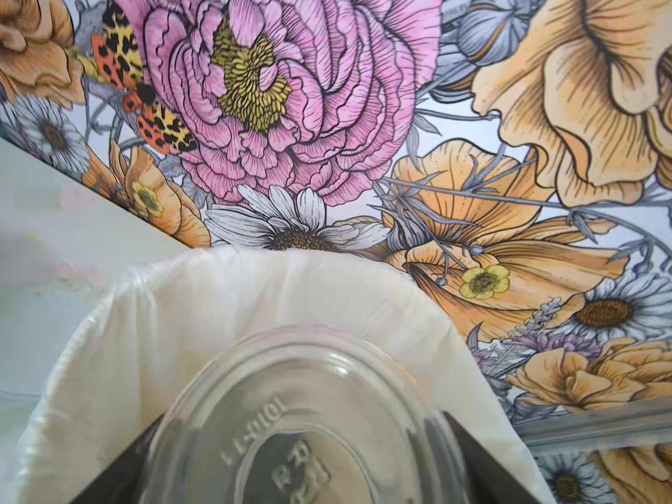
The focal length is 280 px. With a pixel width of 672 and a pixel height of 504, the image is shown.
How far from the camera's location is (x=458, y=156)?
0.320m

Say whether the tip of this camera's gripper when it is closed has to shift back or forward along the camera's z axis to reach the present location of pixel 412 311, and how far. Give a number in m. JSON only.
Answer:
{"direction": "forward", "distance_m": 0.141}

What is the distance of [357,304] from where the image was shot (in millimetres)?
227

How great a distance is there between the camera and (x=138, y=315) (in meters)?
0.132

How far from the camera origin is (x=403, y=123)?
1.010 feet

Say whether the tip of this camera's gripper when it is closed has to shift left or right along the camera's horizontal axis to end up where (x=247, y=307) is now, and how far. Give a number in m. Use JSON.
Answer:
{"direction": "left", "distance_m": 0.050}

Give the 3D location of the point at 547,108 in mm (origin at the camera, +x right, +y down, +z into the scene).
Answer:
(185, -119, 282)

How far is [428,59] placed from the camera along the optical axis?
27.2 centimetres

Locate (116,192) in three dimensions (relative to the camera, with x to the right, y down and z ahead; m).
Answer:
(-0.381, -0.096, 0.451)

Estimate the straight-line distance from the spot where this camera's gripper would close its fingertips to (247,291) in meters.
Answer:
0.104

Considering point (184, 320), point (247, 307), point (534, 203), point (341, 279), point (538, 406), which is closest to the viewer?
point (184, 320)

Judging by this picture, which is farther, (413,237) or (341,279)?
(413,237)

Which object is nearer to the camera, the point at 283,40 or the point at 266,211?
the point at 283,40

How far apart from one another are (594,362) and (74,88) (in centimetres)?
81.5

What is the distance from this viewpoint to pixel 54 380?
0.309 ft

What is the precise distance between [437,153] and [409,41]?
0.102 meters

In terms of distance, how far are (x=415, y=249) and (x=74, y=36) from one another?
0.484 m

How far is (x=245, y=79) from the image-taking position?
0.305m

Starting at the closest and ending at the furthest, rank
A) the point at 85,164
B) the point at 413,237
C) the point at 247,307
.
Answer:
1. the point at 247,307
2. the point at 413,237
3. the point at 85,164

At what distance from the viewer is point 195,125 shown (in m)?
0.348

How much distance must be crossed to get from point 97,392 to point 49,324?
0.332 meters

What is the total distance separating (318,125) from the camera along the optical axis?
12.73 inches

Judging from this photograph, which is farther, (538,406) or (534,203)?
(538,406)

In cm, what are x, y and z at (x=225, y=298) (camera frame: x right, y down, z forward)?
(-7.2, 2.8, 17.3)

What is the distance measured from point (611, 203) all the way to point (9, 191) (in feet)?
2.519

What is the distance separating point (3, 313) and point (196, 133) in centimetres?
31.8

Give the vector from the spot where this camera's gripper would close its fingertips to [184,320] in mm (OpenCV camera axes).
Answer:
(-81, -15, 68)
